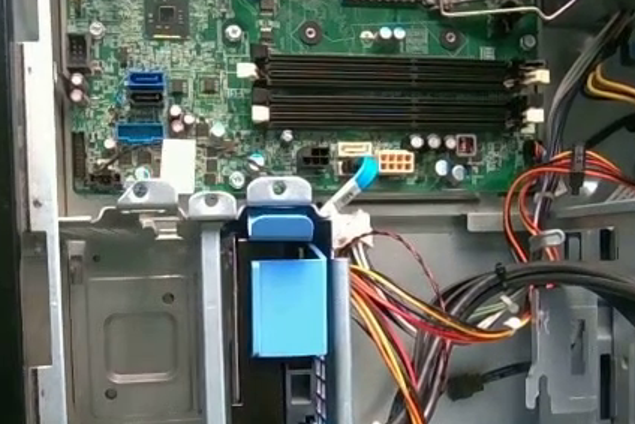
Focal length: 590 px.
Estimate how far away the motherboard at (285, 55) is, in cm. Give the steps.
Actual span ~ 24.1 cm
Edge pixels: (65, 55), (533, 55)
Span in pixels = 533 - 65 = 468 px
Distance = focal length * actual span / span in pixels = 590 * 24.1 / 468 = 30.4 cm
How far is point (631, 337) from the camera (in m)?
0.315
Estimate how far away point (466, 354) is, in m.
0.330
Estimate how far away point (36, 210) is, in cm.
13.9
